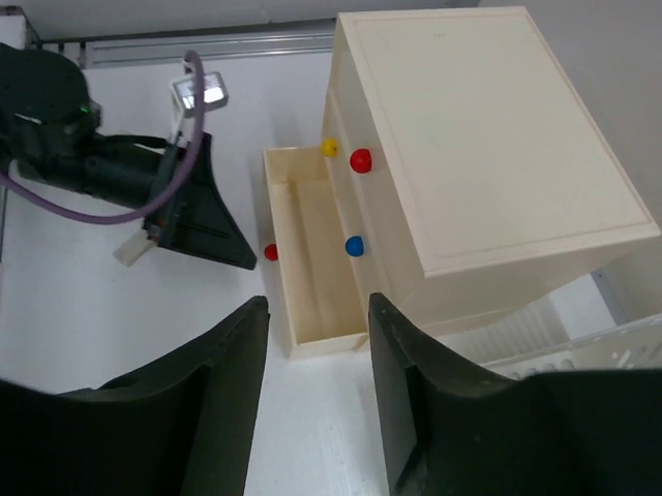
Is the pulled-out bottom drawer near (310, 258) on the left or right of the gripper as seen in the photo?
left
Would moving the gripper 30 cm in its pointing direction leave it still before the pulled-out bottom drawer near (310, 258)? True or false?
false
